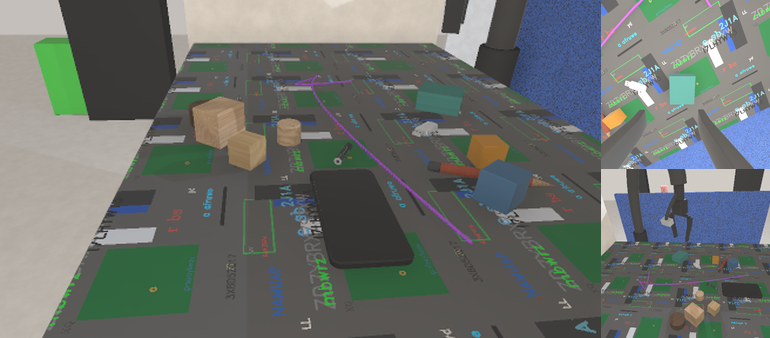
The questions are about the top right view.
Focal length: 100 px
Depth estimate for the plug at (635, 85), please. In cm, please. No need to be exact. 22 cm
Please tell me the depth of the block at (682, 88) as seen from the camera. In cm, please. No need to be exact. 21 cm
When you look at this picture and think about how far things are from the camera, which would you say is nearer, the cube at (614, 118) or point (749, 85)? the cube at (614, 118)
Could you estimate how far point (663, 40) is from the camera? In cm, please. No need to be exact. 20 cm
